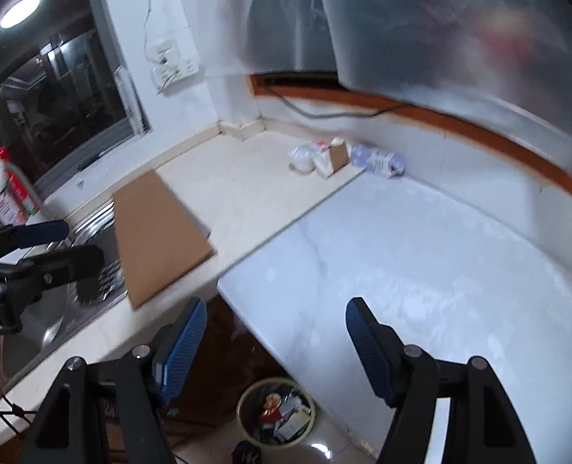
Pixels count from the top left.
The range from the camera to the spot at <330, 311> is 0.28 meters.
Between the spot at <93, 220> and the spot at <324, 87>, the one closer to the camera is the spot at <324, 87>.
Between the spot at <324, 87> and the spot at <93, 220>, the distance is 0.70 meters.
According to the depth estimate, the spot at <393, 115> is 0.38 meters from the camera.
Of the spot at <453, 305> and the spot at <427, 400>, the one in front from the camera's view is the spot at <427, 400>.
